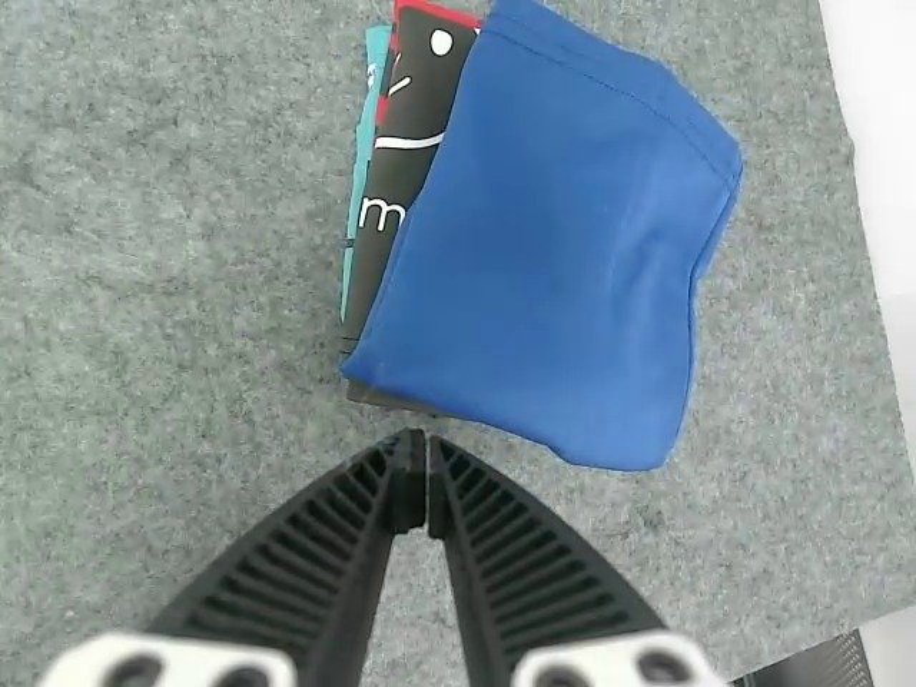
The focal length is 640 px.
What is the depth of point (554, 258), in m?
0.266
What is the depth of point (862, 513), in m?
0.405
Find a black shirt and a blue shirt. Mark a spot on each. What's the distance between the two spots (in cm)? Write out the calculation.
Black shirt: at (414, 116), depth ≈ 27.8 cm
Blue shirt: at (558, 242), depth ≈ 26.7 cm
Gap across the image ≈ 8.3 cm
Depth gap = 27.8 - 26.7 = 1.1 cm
Distance = sqrt(gap across the image^2 + depth gap^2) = sqrt(8.3^2 + 1.1^2) = 8.4 cm
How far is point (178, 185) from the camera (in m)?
0.293
